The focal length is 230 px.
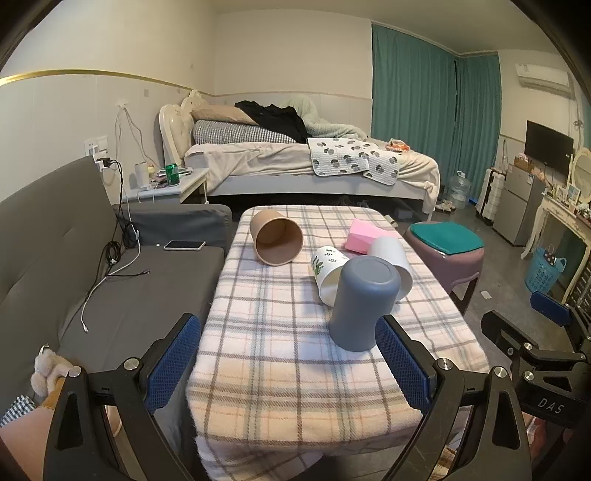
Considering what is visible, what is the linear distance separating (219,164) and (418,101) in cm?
303.4

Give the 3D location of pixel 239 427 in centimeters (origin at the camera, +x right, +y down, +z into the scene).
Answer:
(-4.6, 17.1, 17.2)

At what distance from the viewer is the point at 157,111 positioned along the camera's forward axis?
1.177 metres

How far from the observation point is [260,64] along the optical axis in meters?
2.108

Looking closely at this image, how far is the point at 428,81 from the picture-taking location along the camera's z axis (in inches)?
85.19

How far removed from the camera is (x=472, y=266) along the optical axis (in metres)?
0.536

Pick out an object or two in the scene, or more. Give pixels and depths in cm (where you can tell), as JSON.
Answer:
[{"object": "pink box", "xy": [366, 235], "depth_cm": 40.5}, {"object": "plain white cup", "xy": [393, 259]}, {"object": "phone", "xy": [185, 245], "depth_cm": 83.7}, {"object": "bed", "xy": [314, 167], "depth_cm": 146.3}, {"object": "plaid-covered table", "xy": [281, 352], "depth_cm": 25.5}, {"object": "brown paper cup", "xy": [275, 241], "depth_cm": 47.1}]

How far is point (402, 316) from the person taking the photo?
0.979 feet

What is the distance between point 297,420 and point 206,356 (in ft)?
0.428

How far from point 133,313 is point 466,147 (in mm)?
4201

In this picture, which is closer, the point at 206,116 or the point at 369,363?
the point at 369,363

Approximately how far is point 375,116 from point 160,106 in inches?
104.43

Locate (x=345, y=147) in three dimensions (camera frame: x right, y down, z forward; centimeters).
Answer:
(41.7, -75.0, 146.3)

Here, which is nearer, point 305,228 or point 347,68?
point 305,228

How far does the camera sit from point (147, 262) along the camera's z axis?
0.743 m

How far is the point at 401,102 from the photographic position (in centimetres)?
240.3

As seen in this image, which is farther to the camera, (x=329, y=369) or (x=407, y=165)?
(x=407, y=165)

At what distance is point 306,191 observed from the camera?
1.551 m
